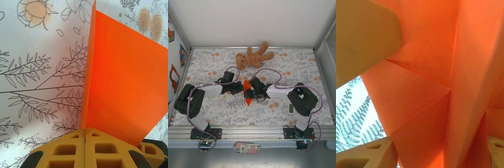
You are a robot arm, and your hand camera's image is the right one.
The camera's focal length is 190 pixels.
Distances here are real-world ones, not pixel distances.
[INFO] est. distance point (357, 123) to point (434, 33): 10.5 centimetres.
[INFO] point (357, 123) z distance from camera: 15.7 centimetres.
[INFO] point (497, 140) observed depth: 8.4 centimetres.
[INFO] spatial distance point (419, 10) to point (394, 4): 1.1 centimetres.
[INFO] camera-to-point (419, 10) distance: 8.2 centimetres.
